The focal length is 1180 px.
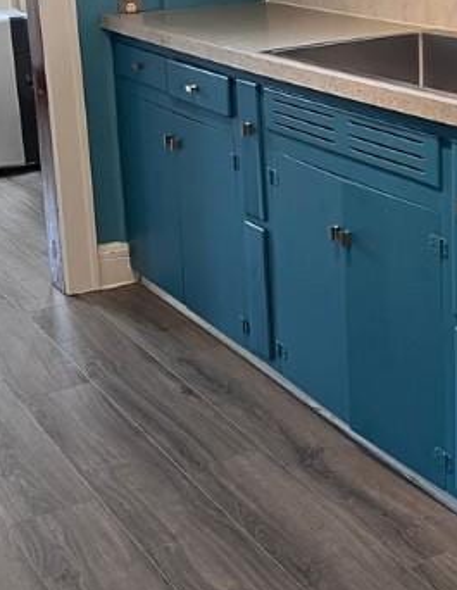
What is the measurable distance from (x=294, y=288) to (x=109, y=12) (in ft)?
4.44

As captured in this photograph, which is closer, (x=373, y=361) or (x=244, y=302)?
(x=373, y=361)

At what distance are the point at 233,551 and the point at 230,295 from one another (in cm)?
100

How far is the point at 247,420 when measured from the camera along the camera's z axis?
121 inches

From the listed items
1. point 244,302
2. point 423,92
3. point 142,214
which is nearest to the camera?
point 423,92

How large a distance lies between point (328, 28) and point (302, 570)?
5.21 ft

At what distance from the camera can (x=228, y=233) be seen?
3.30 metres

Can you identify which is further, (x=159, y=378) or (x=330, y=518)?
(x=159, y=378)

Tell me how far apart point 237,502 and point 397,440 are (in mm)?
388

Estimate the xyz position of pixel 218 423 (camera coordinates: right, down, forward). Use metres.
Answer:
(-0.02, 0.33, 3.08)

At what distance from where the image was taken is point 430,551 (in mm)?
2464

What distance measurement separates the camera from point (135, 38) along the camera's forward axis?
3629 millimetres

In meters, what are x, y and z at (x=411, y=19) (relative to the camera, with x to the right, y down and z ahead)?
(0.52, -0.79, 3.30)

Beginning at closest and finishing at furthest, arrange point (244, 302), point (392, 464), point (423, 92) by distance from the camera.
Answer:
point (423, 92) → point (392, 464) → point (244, 302)

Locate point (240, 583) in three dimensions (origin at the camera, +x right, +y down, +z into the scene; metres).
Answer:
(0.03, 0.57, 2.42)

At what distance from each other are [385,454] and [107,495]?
2.13 ft

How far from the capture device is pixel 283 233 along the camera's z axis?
3.00 metres

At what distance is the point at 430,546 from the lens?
8.14ft

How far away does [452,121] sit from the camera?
86.7 inches

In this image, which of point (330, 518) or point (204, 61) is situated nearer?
point (330, 518)

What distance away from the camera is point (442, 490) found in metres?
2.61

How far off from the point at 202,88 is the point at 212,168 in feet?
0.74

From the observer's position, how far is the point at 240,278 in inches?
129
